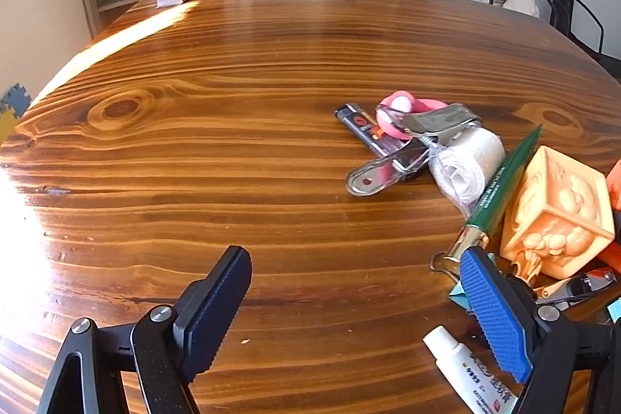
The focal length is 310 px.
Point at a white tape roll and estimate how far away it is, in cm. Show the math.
Pixel: (463, 167)
Opposite edges: (450, 144), (488, 182)
Size in pixels = sqrt((488 - 450)^2 + (182 - 144)^2) = 54 px
Actual size: about 3.2 cm
Depth = focal length * actual size / size in pixels = 310 * 3.2 / 54 = 18.4 cm
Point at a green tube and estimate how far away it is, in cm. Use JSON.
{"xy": [491, 207], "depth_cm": 16.3}
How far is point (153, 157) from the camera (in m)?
0.199
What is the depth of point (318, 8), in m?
0.439
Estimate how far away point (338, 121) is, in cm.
24.5
